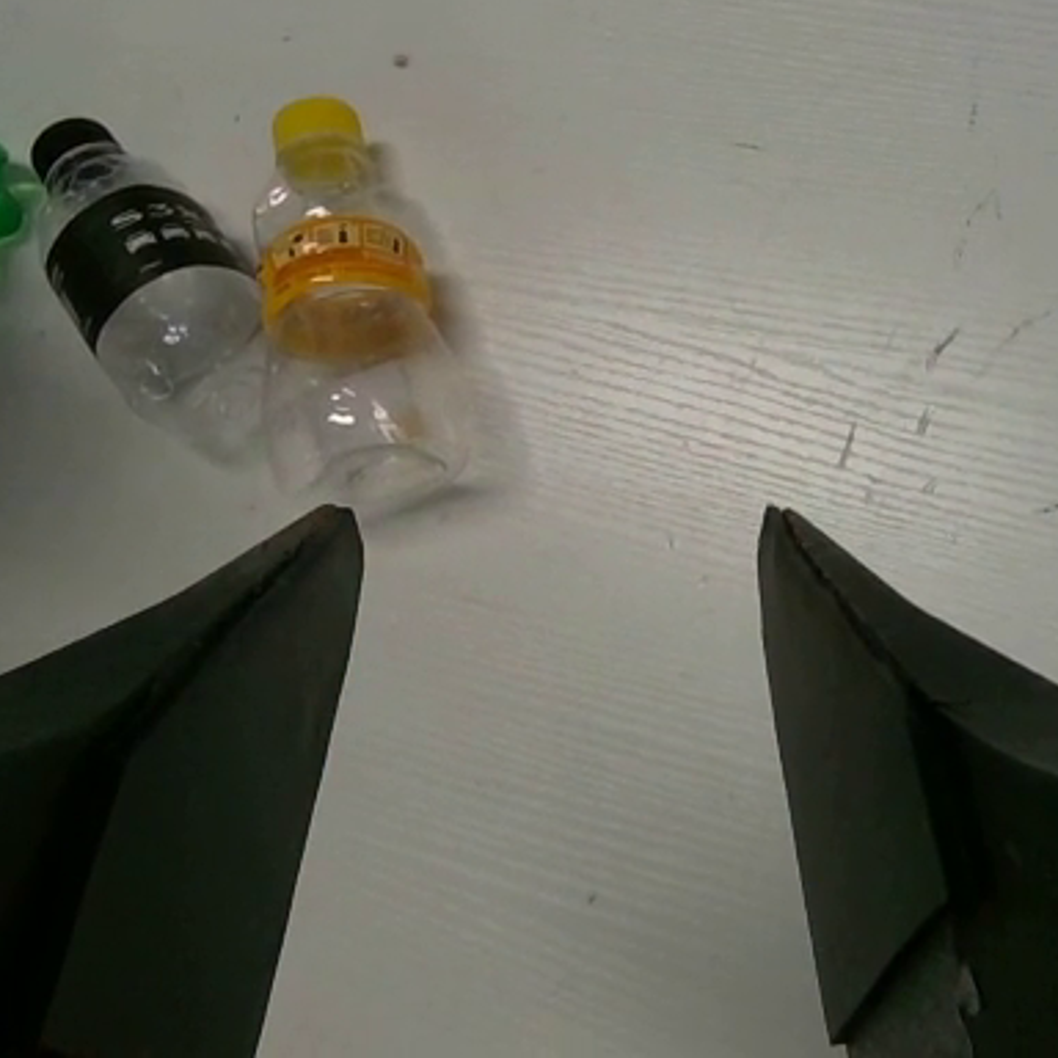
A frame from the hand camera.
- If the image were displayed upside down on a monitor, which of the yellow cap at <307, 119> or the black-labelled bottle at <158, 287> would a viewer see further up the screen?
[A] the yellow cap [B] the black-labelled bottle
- B
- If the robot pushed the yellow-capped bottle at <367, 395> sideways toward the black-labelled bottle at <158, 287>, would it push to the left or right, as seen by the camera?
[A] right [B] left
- B
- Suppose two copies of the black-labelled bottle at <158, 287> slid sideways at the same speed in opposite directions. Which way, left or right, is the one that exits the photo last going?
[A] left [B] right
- B
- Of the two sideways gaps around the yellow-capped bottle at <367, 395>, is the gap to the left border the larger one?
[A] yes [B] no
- B
